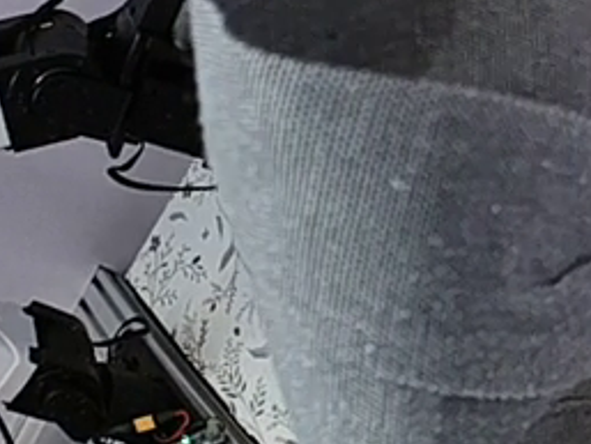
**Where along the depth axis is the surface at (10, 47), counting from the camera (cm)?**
43.1 cm

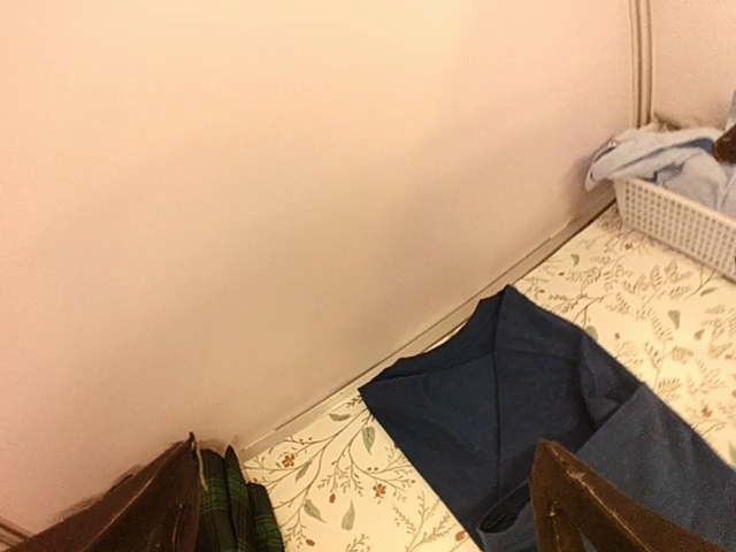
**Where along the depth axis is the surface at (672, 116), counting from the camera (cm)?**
51.8 cm

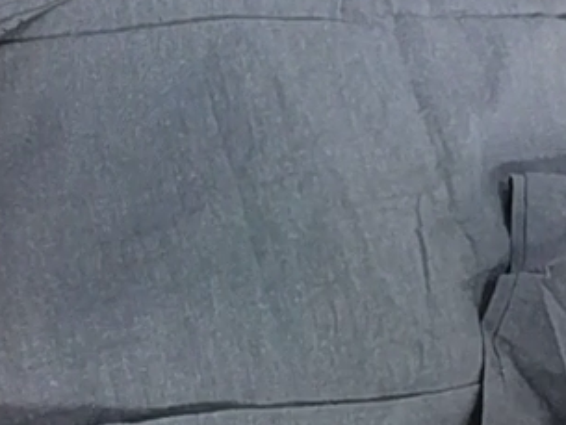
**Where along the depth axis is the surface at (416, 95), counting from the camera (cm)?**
31.3 cm

